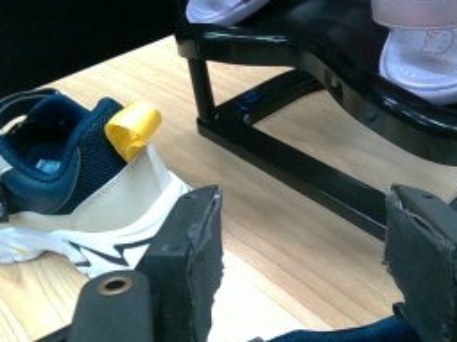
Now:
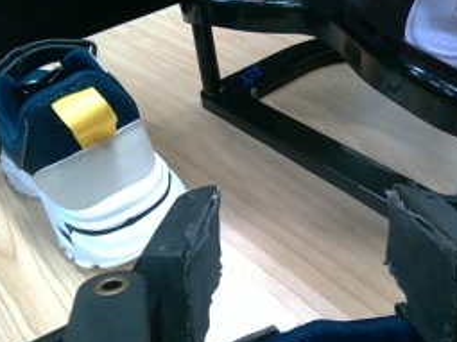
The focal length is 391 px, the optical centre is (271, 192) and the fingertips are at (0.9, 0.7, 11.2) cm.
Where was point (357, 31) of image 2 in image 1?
[337, 65]
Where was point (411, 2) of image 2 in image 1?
[384, 38]
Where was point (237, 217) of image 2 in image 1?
[231, 238]
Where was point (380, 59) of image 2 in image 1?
[358, 91]
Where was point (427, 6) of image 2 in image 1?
[398, 41]
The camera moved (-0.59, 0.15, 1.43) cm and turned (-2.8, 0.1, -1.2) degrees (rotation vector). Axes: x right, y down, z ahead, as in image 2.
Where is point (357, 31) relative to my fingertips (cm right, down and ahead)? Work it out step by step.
Same point in image 1: (337, 65)
Lens distortion: small
Without the rotation = (337, 65) rotated by (2.8, -0.1, 1.2) degrees = (340, 45)
Parallax in x = 340 − 357 = -17 px
Pixels from centre = 340 − 271 = 69 px
Depth = (focal length × move right − pixels from centre × move ahead) ÷ parallax = (391 × (-0.59) − 69 × 1.43) ÷ (-17) = (-230.69 − 98.67) ÷ (-17) = -329.36 ÷ (-17) = 19.4 cm
Right of the camera = (x − centre x) × depth ÷ focal length = (357 − 271) × 19.4 ÷ 391 = 4.3 cm
Down from the camera = (y − centre y) × depth ÷ focal length = (31 − 192) × 19.4 ÷ 391 = -8.0 cm
Offset = (right, down, depth) − fingertips = (4.3, -8.0, 19.4) − (0.9, 0.7, 11.2) = (3.4, -8.7, 8.2) cm
Between the fingers? no
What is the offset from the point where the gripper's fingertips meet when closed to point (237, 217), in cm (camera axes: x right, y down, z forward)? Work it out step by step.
Same point in image 1: (231, 238)
Lens distortion: small
Without the rotation = (231, 238) rotated by (2.8, -0.1, 1.2) degrees = (230, 218)
Parallax in x = 230 − 237 = -7 px, too small to triangulate
Depth by eye ≈ 25.6 cm
Right of the camera = (x − centre x) × depth ÷ focal length = (237 − 271) × 25.6 ÷ 391 = -2.2 cm
Down from the camera = (y − centre y) × depth ÷ focal length = (217 − 192) × 25.6 ÷ 391 = 1.6 cm
Offset = (right, down, depth) − fingertips = (-2.2, 1.6, 25.6) − (0.9, 0.7, 11.2) = (-3.1, 0.9, 14.4) cm
Between the fingers? no
